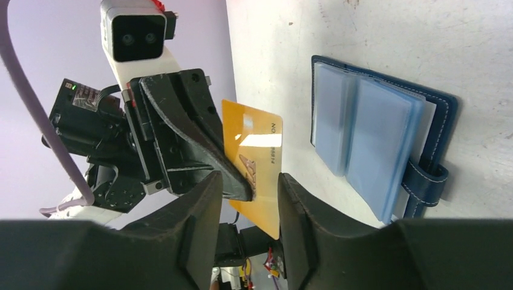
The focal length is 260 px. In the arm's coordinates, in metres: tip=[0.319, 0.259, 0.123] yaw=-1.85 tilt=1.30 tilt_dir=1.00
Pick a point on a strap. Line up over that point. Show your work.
Strap: at (423, 184)
Where the gripper would land: (393, 149)
Offset right in the image ≈ 0.028 m
Offset up in the image ≈ -0.007 m
Image right, in the arm's axes = (cos(yaw), sin(yaw)) = (cos(-1.85), sin(-1.85)) = (-0.276, -0.961)
Image up, in the arm's axes = (-sin(yaw), cos(yaw)) = (0.961, -0.276)
Move = offset right · image right + offset up · image up = 0.028 · (-0.276, -0.961) + (-0.007) · (0.961, -0.276) = (-0.014, -0.025) m
New position = tip + move = (0.319, 0.259) + (-0.014, -0.025) = (0.305, 0.234) m
Length of the move = √((-0.014)² + (-0.025)²) = 0.029 m
Already lined up (within 0.02 m)? 0.029 ≥ 0.02, so no
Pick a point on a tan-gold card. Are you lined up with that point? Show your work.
Tan-gold card: at (251, 126)
Where the gripper would land: (393, 149)
Offset right in the image ≈ -0.022 m
Offset up in the image ≈ 0.020 m
Image right, in the arm's axes = (cos(yaw), sin(yaw)) = (cos(-1.85), sin(-1.85)) = (-0.276, -0.961)
Image up, in the arm's axes = (-sin(yaw), cos(yaw)) = (0.961, -0.276)
Move = offset right · image right + offset up · image up = -0.022 · (-0.276, -0.961) + 0.020 · (0.961, -0.276) = (0.025, 0.016) m
New position = tip + move = (0.319, 0.259) + (0.025, 0.016) = (0.344, 0.275) m
Length of the move = √(0.025² + 0.016²) = 0.030 m
Lined up (within 0.02 m)? 0.030 ≥ 0.02, so no
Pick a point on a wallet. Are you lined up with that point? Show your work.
Wallet: at (383, 117)
Where the gripper would land: (393, 149)
Offset right in the image ≈ -0.018 m
Offset up in the image ≈ 0.013 m
Image right, in the arm's axes = (cos(yaw), sin(yaw)) = (cos(-1.85), sin(-1.85)) = (-0.276, -0.961)
Image up, in the arm's axes = (-sin(yaw), cos(yaw)) = (0.961, -0.276)
Move = offset right · image right + offset up · image up = -0.018 · (-0.276, -0.961) + 0.013 · (0.961, -0.276) = (0.017, 0.014) m
New position = tip + move = (0.319, 0.259) + (0.017, 0.014) = (0.336, 0.273) m
Length of the move = √(0.017² + 0.014²) = 0.022 m
Lined up (within 0.02 m)? 0.022 ≥ 0.02, so no
